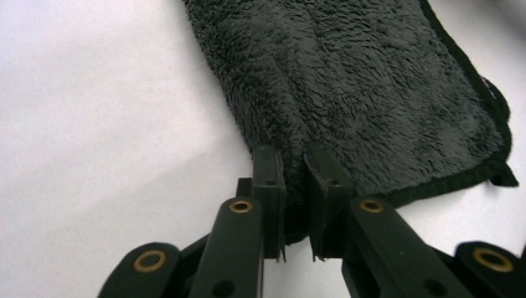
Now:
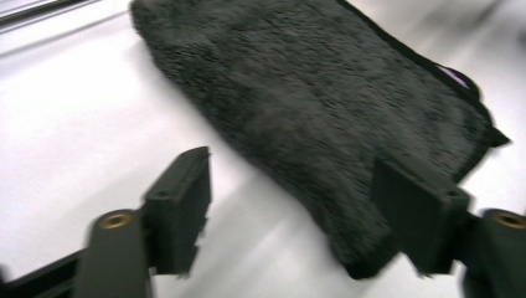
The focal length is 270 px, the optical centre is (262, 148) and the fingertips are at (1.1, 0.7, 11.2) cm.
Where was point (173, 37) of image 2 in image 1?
out of view
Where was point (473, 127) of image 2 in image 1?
[483, 143]
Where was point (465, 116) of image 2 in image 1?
[480, 129]
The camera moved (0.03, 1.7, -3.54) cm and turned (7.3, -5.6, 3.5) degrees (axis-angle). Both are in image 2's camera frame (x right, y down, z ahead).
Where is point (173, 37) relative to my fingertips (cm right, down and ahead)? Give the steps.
Match in image 1: out of view, so can't triangulate
Depth by eye ≈ 15.6 cm
Right of the camera = (x - centre x) × depth / focal length = (173 - 262) × 15.6 / 270 = -5.1 cm
Down from the camera = (y - centre y) × depth / focal length = (37 - 148) × 15.6 / 270 = -6.4 cm
From the fingertips = (right, down, depth) - fingertips = (-5.1, -6.4, 15.6) - (1.1, 0.7, 11.2) = (-6.2, -7.1, 4.4) cm
Is that point where the fingertips would close? no
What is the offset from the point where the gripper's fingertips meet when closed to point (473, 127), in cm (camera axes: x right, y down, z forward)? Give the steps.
Match in image 1: (483, 143)
Lens distortion: small
With the camera's turn undone = (483, 143) rotated by (-7.3, 5.6, -3.5) degrees = (532, 163)
Disparity in x = 532 - 473 = 59 px
Pixels from centre = 532 - 262 = 270 px
Depth = (focal length × move right - pixels from centre × move ahead) / disparity = (270 × 0.03 - 270 × (-3.54)) / 59 = (8.1 - (-955.8)) / 59 = 963.9 / 59 = 16.3 cm
Right of the camera ≈ 12.9 cm
Down from the camera ≈ -1.3 cm
From the fingertips = (right, down, depth) - fingertips = (12.9, -1.3, 16.3) - (1.1, 0.7, 11.2) = (11.8, -2.0, 5.1) cm
Is that point where the fingertips would close? no
